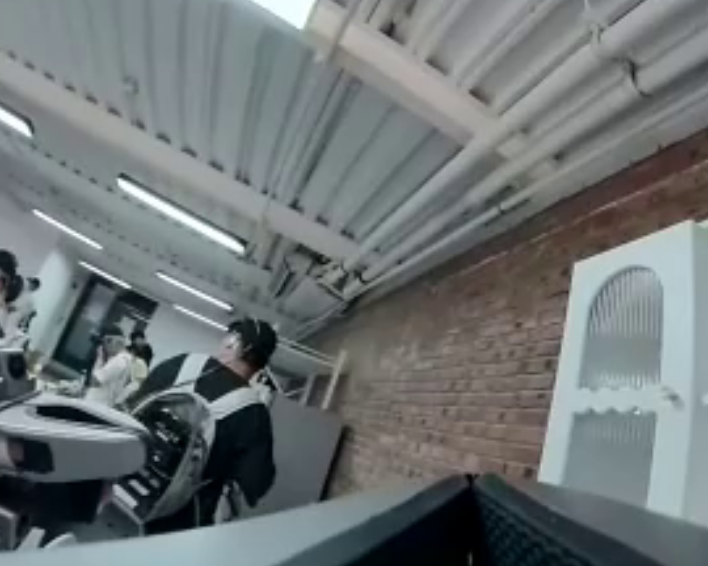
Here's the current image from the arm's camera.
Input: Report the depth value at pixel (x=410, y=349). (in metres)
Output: 2.26 m.
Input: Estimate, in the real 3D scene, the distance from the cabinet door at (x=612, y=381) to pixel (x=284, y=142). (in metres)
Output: 2.42 m.
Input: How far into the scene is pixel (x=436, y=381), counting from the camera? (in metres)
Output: 1.81 m.
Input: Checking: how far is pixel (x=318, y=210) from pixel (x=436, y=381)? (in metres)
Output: 1.86 m.
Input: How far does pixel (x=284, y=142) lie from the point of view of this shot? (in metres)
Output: 2.56 m.
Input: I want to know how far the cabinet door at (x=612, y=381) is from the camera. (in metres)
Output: 0.58 m.
